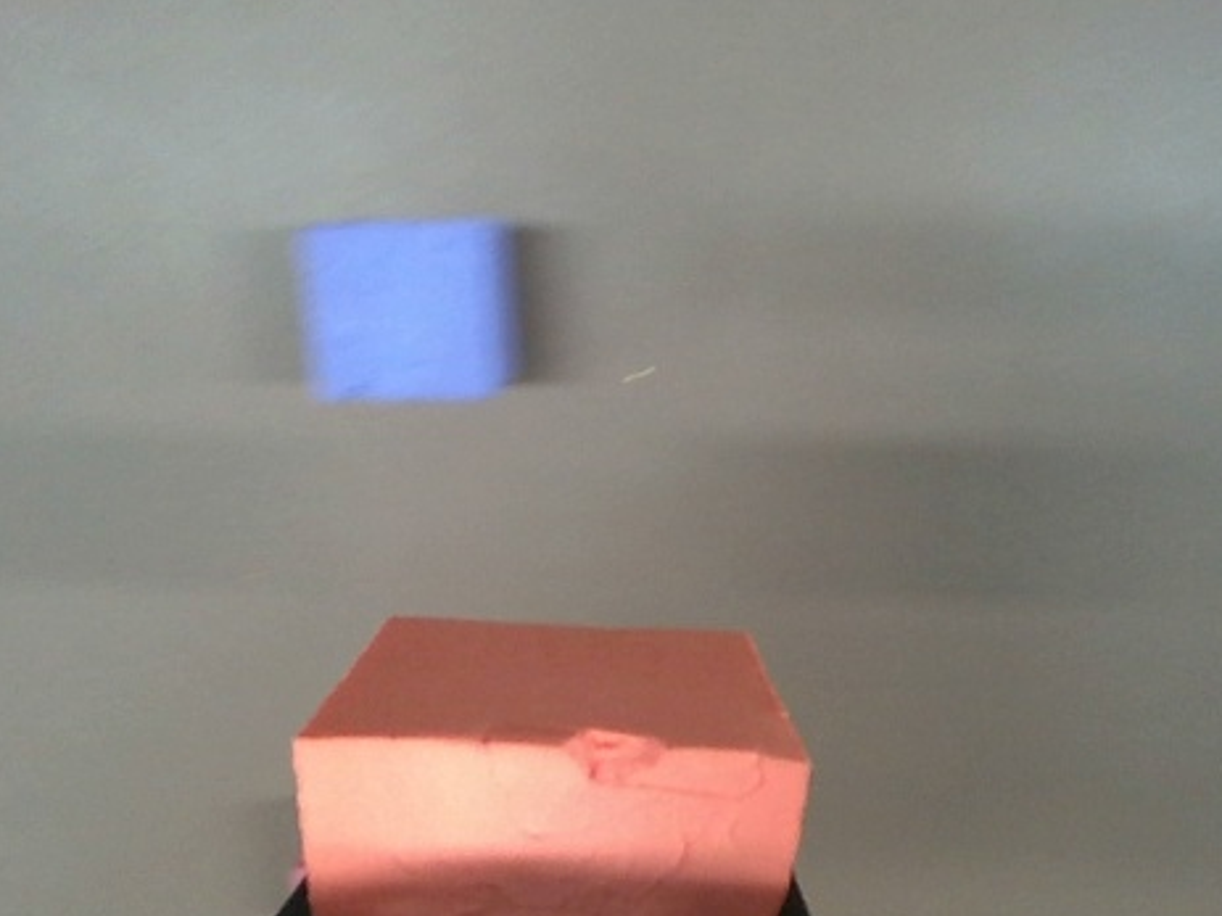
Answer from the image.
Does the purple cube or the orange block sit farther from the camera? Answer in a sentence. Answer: The more distant is the purple cube.
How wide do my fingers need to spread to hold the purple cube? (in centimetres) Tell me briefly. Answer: 6.0cm wide.
